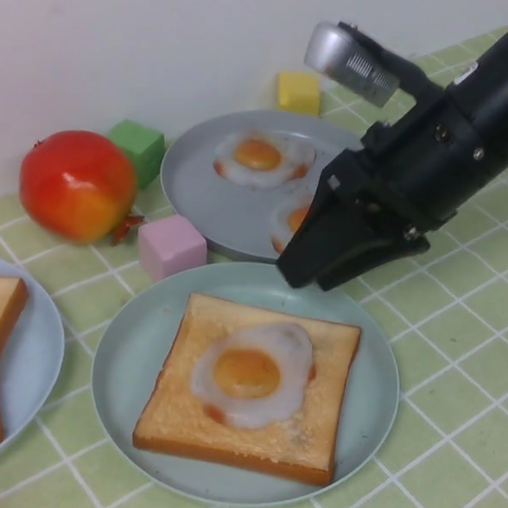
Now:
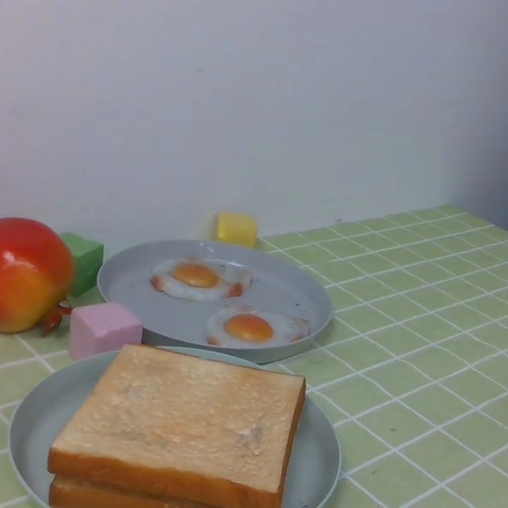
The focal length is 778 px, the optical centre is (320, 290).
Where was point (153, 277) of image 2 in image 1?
[215, 161]
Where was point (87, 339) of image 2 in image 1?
[155, 262]
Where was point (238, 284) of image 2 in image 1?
[301, 164]
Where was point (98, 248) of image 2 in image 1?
[158, 139]
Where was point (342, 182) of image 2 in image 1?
[414, 16]
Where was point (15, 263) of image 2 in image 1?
[76, 185]
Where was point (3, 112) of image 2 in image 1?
[46, 13]
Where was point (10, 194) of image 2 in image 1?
[65, 92]
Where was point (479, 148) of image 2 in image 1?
out of view
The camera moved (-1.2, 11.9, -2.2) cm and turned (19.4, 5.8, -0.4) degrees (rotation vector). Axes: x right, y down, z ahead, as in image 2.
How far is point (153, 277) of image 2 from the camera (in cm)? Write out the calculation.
Match in image 1: (215, 161)
Lens distortion: small
With the camera's turn undone = (215, 161) rotated by (-19.4, -5.8, 0.4) degrees = (132, 426)
Disparity in y = 426 - 277 = 149 px
Pixels from centre = 426 - 290 = 136 px
Depth = (focal length * move down - pixels from centre * move ahead) / disparity = (778 * 11.9 - 136 * (-2.2)) / 149 = (9258.2 - (-299.2)) / 149 = 9557.4 / 149 = 64.1 cm
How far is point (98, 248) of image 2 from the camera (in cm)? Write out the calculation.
Match in image 1: (158, 139)
Lens distortion: small
With the camera's turn undone = (158, 139) rotated by (-19.4, -5.8, 0.4) degrees = (75, 403)
Disparity in y = 403 - 248 = 155 px
Pixels from centre = 403 - 290 = 113 px
Depth = (focal length * move down - pixels from centre * move ahead) / disparity = (778 * 11.9 - 113 * (-2.2)) / 155 = (9258.2 - (-248.6)) / 155 = 9506.8 / 155 = 61.3 cm
